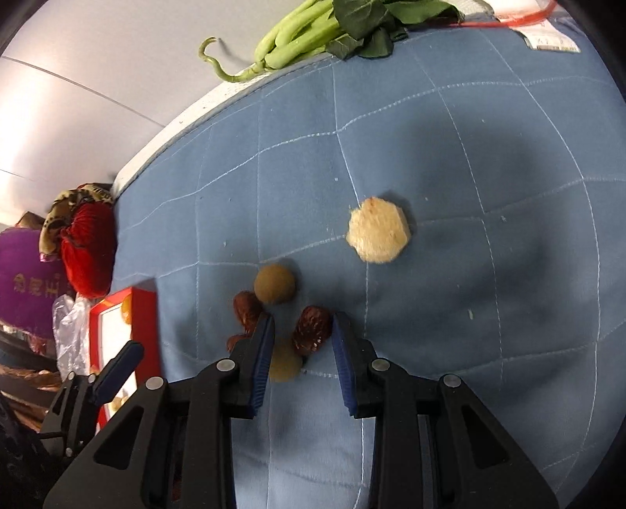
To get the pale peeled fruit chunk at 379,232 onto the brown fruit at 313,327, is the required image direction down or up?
Down
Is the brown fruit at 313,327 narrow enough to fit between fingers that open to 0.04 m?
Yes
